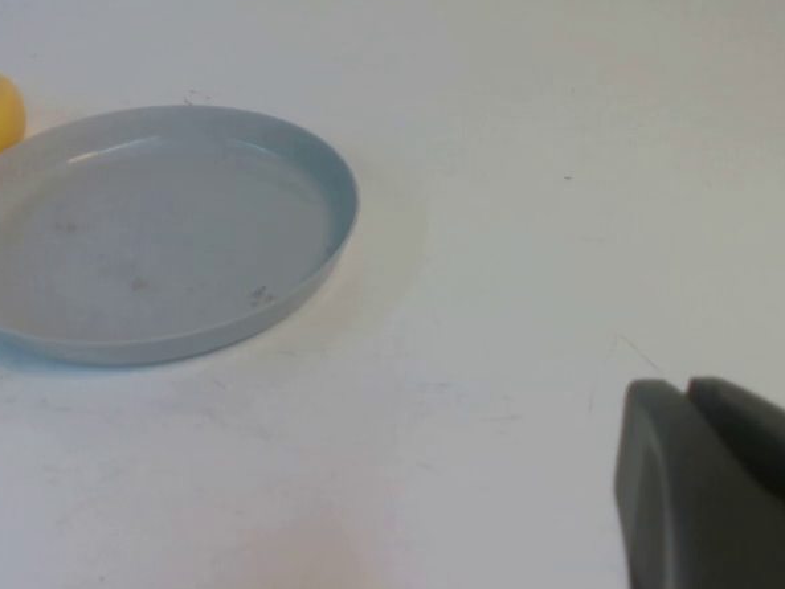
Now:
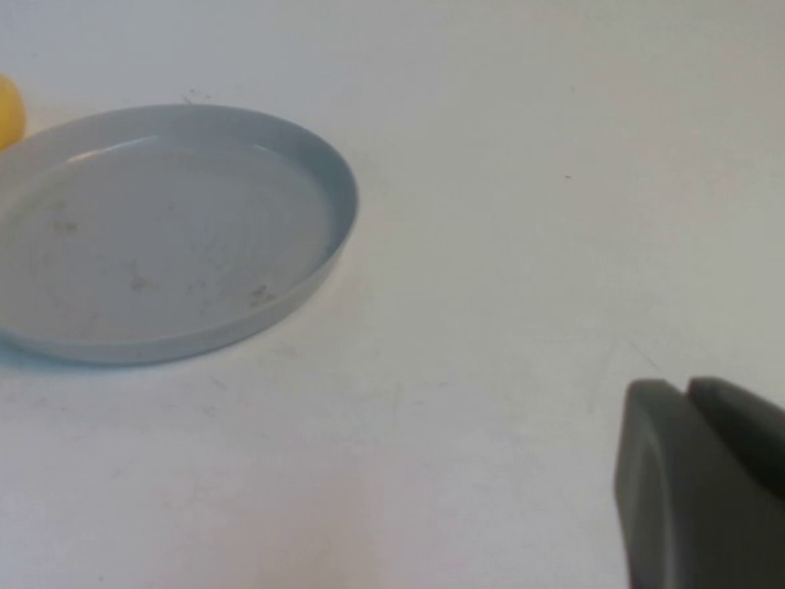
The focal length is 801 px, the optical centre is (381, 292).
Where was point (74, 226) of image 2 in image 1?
[74, 227]
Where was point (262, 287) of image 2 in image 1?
[262, 288]
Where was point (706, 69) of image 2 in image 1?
[703, 70]
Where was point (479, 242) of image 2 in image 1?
[478, 243]
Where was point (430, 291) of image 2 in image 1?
[430, 292]
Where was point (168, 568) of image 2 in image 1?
[169, 568]
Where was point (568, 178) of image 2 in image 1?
[567, 179]
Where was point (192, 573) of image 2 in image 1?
[193, 573]
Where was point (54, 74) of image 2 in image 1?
[54, 75]
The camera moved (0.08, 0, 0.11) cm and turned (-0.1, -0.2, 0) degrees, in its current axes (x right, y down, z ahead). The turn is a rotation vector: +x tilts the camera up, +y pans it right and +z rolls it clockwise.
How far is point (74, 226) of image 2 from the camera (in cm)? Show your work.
Match in image 1: (74, 227)
Lens distortion: small
Without the rotation = (74, 227) rotated by (0.1, 0.2, 0) degrees = (77, 226)
Shift in x = 77 - 74 = 3 px, too small to triangulate
Depth by eye ≈ 38.1 cm
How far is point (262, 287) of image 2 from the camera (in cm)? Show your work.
Match in image 1: (262, 288)
Lens distortion: small
Without the rotation = (262, 288) rotated by (0.1, 0.2, 0) degrees = (265, 287)
Shift in x = 265 - 262 = 3 px, too small to triangulate
Depth by eye ≈ 34.9 cm
